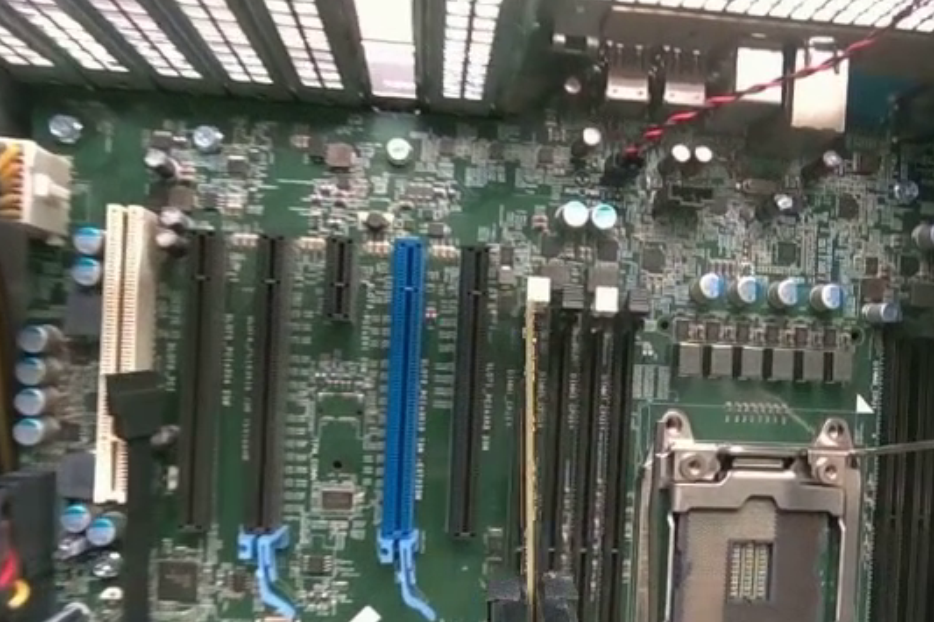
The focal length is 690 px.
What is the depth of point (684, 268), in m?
0.23
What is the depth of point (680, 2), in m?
0.18
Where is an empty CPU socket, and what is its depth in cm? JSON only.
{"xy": [745, 545], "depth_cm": 22.7}
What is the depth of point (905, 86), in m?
0.22
